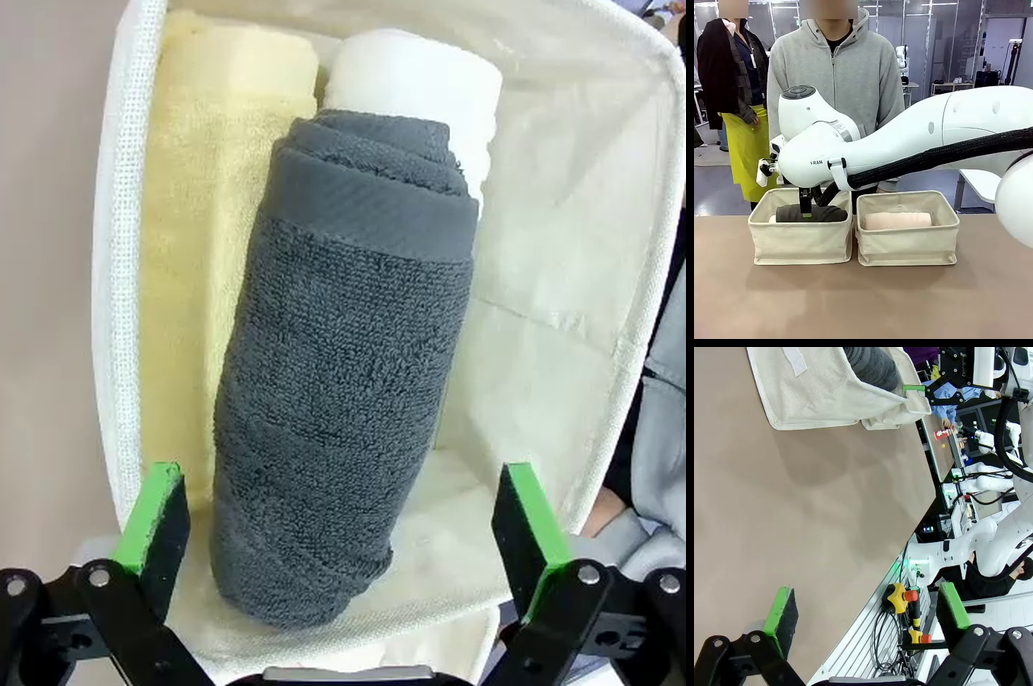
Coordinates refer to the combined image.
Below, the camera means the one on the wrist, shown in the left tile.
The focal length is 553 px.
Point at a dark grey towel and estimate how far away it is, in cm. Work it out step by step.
Pixel: (343, 361)
Edges: (228, 347), (440, 393)
Span in pixels = √((440 - 228)² + (393 - 347)²) = 217 px
Real span ≈ 7.2 cm
Depth = focal length × real span / span in pixels = 553 × 7.2 / 217 = 18.3 cm
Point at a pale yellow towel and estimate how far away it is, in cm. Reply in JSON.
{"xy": [192, 196], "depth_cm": 19.4}
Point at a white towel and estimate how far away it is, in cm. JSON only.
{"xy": [412, 87], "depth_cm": 21.5}
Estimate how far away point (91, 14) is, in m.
0.210
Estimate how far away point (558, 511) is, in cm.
28.2
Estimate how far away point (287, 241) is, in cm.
16.5
